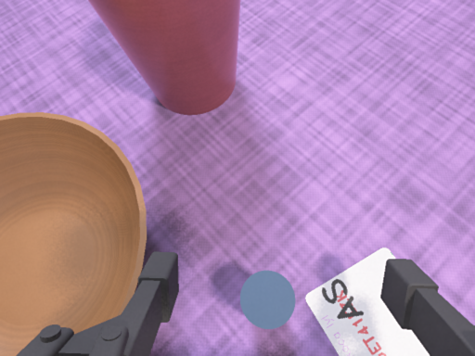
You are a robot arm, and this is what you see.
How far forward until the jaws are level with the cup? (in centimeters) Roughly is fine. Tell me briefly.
Approx. 6 centimetres.
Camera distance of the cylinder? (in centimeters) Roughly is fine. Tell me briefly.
The depth is 11 centimetres.
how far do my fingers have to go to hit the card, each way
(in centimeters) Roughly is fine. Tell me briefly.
5 centimetres to the right, 4 centimetres down and 3 centimetres forward.
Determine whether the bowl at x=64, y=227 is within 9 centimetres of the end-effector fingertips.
No
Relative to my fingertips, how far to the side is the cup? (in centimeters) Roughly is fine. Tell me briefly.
Around 5 centimetres to the left.
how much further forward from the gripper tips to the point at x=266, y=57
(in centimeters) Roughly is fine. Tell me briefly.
Approximately 14 centimetres.
